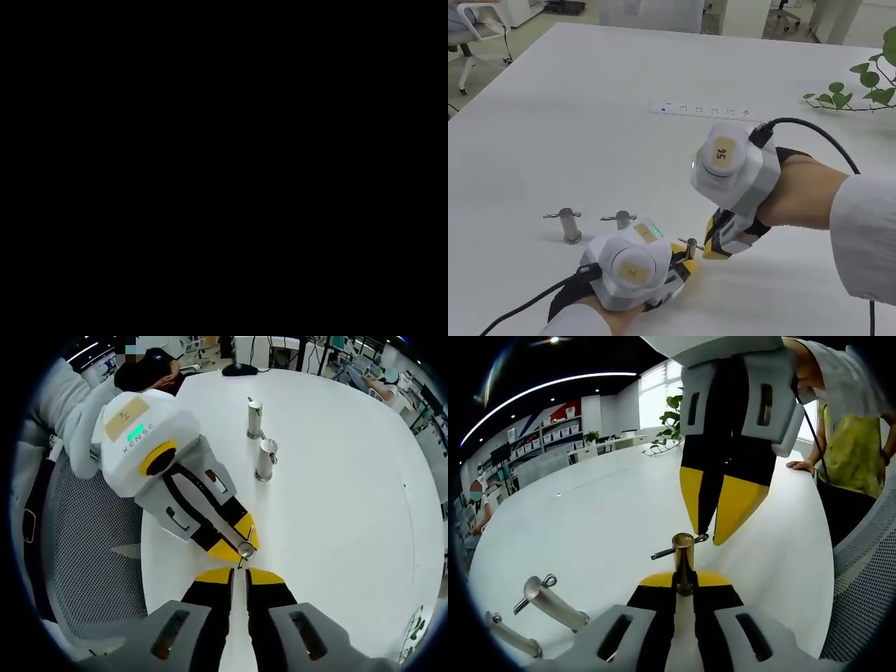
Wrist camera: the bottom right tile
Note to self: check how much farther the spot at [619, 520] is from the camera than the spot at [720, 531]. Give it in centimeters.
12.9 cm.
How far is the spot at [739, 512] from where the picture was taken in centimeters?
7.2 cm.
Q: distance between the spot at [701, 424] and the spot at [720, 531] in centimeters?
6.6 cm.
